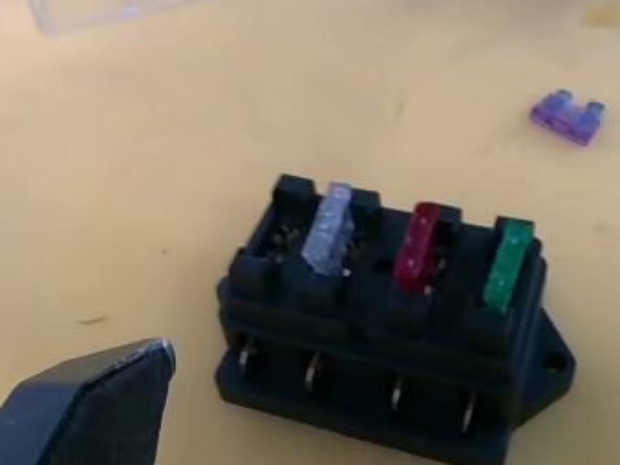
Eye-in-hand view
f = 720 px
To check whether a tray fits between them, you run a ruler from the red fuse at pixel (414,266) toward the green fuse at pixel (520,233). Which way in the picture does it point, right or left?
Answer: right
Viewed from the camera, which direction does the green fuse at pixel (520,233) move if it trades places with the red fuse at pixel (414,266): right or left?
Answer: left
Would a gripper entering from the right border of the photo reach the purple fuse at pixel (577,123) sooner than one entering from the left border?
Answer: yes
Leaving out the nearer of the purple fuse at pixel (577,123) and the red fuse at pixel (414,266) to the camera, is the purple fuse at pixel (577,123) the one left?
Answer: yes
